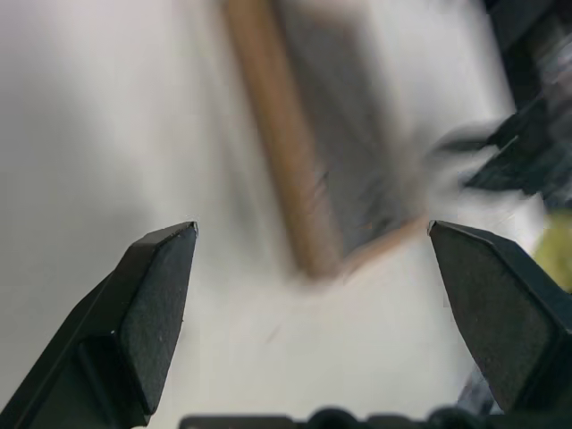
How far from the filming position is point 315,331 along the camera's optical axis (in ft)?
0.586

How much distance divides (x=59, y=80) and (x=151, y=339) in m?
0.103

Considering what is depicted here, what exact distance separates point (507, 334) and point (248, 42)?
16.6cm

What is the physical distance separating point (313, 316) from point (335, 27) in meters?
0.183

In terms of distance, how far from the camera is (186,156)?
15.0cm

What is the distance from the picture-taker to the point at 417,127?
330 mm

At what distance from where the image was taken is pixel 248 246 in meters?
0.163

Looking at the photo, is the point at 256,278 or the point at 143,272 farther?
the point at 256,278

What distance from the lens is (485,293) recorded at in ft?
0.255

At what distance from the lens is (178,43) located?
0.161 m

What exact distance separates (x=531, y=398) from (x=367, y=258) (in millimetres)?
129

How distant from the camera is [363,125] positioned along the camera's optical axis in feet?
0.723

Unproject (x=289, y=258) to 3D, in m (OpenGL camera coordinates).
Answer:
(0.002, -0.022, -0.178)

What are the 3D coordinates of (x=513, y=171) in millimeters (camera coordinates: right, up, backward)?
(175, 34, -269)

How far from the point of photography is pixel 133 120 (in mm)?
138

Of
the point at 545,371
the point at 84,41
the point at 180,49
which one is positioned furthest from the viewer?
the point at 180,49

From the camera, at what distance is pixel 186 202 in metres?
0.145

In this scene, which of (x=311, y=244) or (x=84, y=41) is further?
(x=311, y=244)

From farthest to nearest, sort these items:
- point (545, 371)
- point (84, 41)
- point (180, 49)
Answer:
point (180, 49) > point (84, 41) > point (545, 371)

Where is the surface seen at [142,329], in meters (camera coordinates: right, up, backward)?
(-0.028, -0.022, -0.068)

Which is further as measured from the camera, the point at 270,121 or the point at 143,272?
the point at 270,121

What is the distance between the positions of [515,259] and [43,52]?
15.6 cm

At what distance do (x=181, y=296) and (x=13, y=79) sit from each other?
0.302ft
